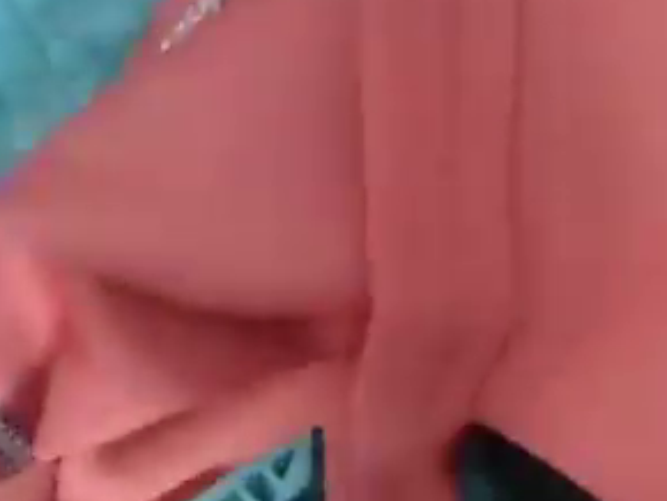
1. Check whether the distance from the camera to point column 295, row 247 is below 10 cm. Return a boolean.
false
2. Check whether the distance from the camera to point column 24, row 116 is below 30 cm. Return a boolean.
true
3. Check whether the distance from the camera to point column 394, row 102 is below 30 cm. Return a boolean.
true
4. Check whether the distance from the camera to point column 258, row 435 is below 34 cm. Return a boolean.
true
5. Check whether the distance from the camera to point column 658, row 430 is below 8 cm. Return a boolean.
false
